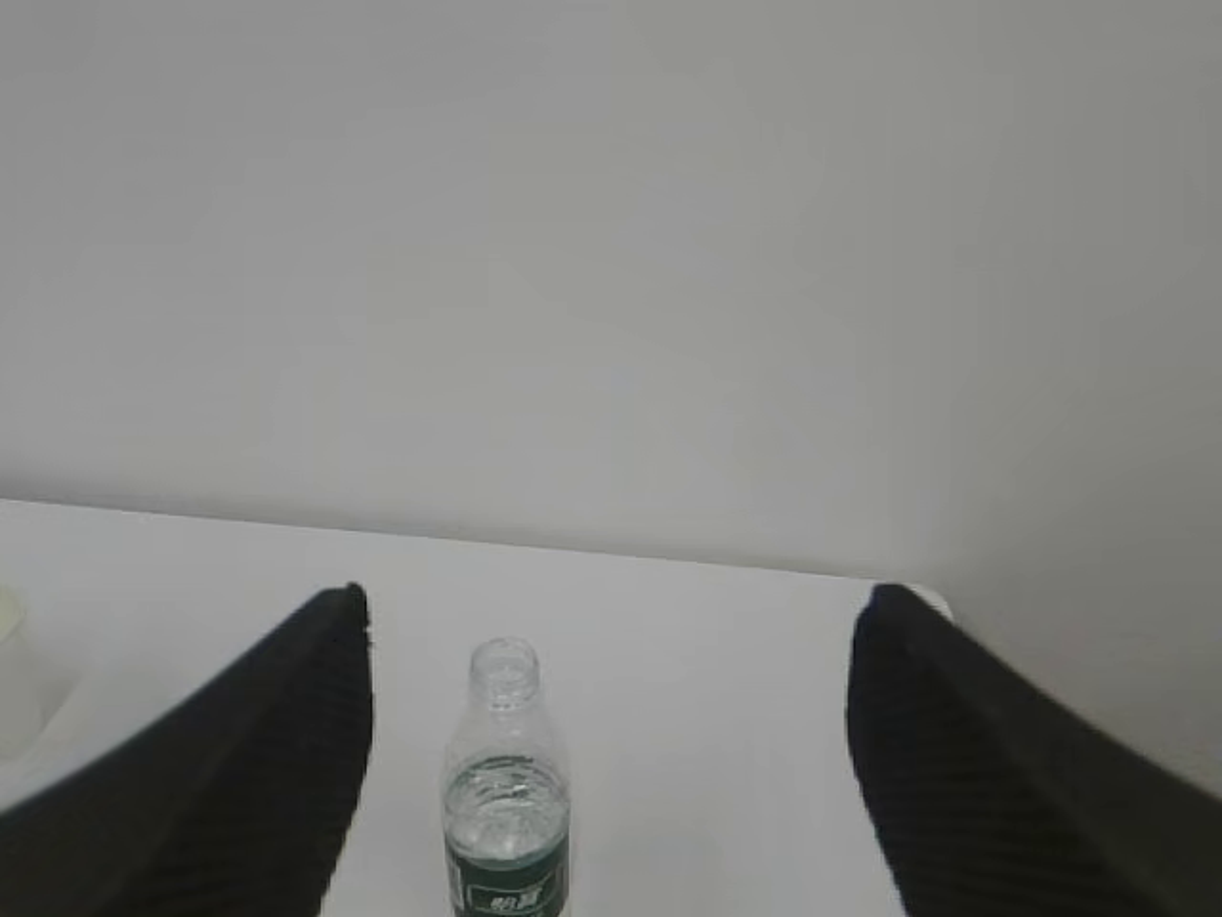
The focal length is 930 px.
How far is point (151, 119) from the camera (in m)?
0.563
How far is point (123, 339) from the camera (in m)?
0.654
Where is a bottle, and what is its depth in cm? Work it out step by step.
Location: (506, 795)
Edge pixels: (443, 777), (566, 777)
Apparent span = 566 - 443 = 123 px
Actual span ≈ 5.0 cm
Depth = focal length · actual span / apparent span = 930 · 5.0 / 123 = 37.8 cm
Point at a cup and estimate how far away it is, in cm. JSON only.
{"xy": [20, 679], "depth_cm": 50.8}
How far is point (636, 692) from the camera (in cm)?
59.1
